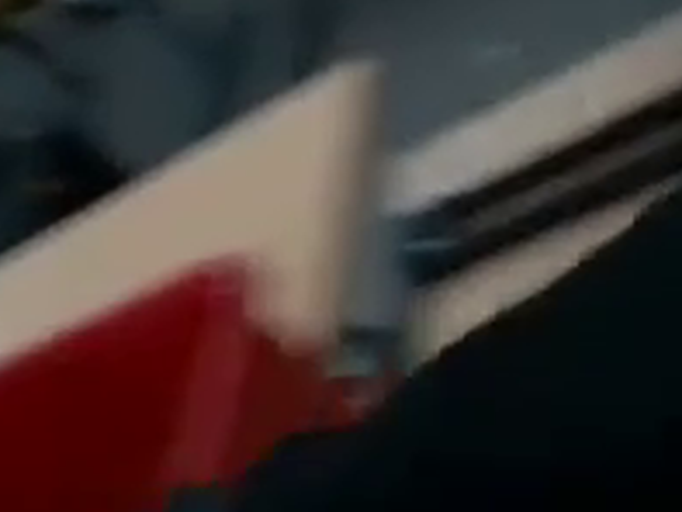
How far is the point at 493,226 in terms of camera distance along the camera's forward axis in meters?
0.956

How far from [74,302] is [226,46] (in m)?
2.611

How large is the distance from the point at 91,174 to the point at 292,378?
104.54 inches

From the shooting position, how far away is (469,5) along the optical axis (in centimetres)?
288.2

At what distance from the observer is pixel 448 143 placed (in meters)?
1.096

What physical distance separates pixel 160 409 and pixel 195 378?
48mm

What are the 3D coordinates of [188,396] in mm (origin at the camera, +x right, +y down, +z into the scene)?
(-110, 101, 794)

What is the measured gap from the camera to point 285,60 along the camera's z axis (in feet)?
11.303

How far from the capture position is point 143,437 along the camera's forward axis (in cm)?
82.8

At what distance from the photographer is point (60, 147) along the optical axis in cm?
324.6

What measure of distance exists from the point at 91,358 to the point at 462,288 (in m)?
0.323

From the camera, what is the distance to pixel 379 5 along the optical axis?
321.9 cm

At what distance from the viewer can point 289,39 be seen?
350.9 cm

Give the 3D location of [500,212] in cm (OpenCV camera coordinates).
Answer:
(12.8, -3.4, 96.7)

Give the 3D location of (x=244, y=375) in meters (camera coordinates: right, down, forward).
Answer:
(-0.061, 0.073, 0.682)

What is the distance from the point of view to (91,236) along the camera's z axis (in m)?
1.397
